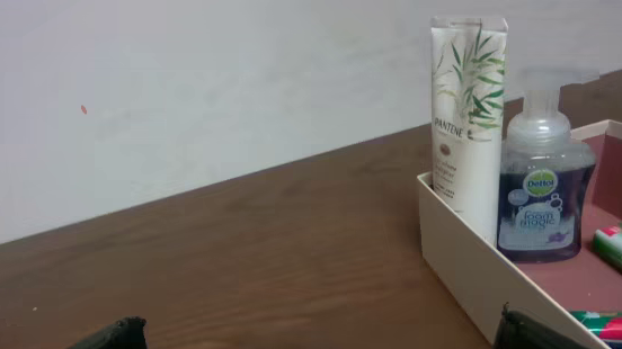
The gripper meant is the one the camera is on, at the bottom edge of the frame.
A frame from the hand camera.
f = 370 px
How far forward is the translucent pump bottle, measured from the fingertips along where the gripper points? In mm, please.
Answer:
186 millimetres
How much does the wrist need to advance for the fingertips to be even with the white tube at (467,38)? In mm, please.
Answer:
177 millimetres
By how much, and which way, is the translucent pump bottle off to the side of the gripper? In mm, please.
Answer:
174 millimetres right
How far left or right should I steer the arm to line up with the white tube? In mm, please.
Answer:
95 millimetres right
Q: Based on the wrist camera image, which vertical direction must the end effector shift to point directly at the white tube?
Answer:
up
